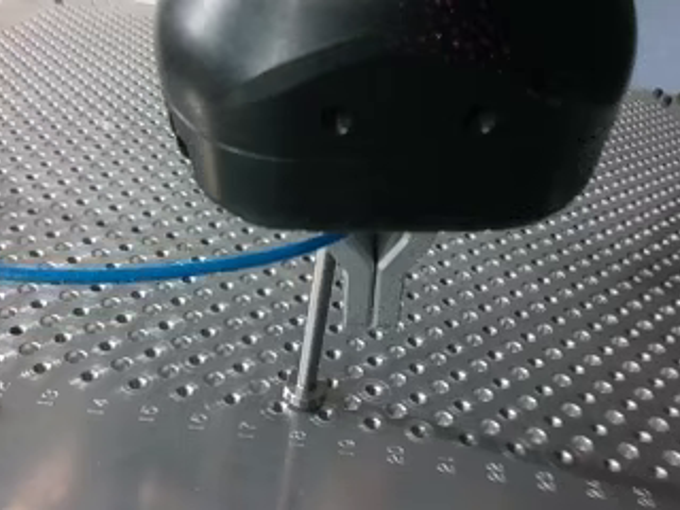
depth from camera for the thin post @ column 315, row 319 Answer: 25.4 centimeters.
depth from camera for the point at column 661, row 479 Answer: 27.1 centimeters.
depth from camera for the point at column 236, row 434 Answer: 25.3 centimeters.
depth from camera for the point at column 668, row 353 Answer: 34.8 centimeters.
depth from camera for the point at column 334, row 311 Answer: 33.4 centimeters.
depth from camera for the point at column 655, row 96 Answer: 81.7 centimeters.
